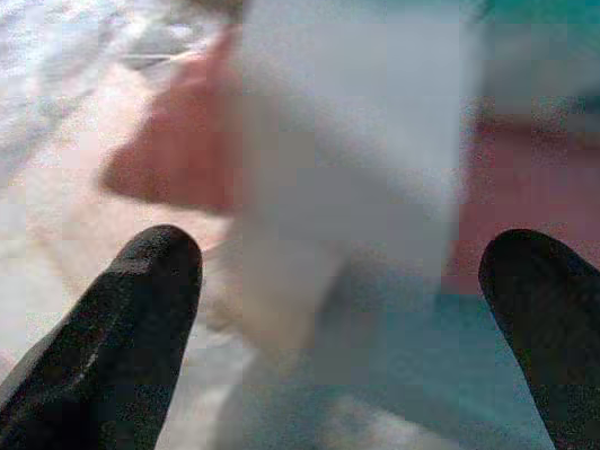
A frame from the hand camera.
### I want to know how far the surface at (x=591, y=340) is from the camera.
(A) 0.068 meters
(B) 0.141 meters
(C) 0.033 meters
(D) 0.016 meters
(A) 0.068 meters

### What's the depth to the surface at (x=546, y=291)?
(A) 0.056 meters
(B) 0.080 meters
(B) 0.080 meters

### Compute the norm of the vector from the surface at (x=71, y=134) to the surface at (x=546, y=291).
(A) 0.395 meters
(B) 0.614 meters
(B) 0.614 meters

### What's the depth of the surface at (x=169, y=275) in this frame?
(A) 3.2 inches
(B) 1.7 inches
(A) 3.2 inches

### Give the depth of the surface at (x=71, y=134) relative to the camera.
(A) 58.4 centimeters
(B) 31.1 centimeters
(A) 58.4 centimeters

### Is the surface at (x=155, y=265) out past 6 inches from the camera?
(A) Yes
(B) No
(B) No

